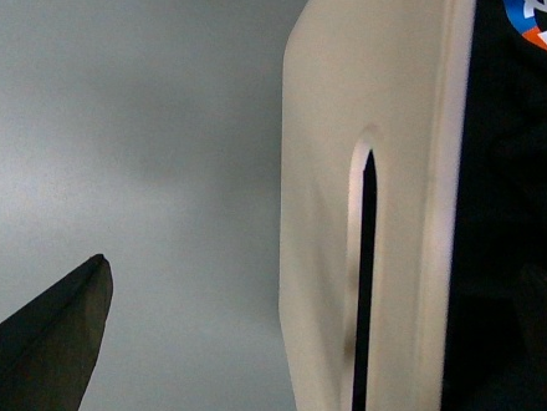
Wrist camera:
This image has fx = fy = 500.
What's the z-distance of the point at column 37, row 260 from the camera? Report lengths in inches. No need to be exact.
11 in.
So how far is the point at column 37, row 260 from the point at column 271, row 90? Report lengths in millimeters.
161 mm.
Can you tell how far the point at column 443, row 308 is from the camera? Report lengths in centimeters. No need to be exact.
6 cm.
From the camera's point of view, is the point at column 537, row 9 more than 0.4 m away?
Nope.
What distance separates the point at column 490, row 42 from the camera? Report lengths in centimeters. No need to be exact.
23 cm.
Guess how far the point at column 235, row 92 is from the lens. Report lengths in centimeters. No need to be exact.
27 cm.
